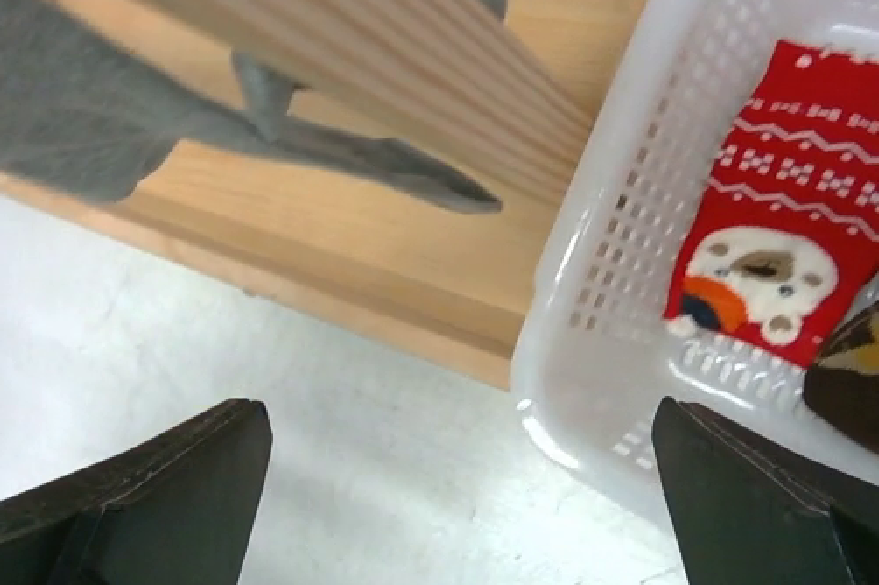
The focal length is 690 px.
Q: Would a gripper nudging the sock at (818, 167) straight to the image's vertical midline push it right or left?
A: Left
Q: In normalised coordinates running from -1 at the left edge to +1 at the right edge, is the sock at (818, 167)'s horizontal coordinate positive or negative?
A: Positive
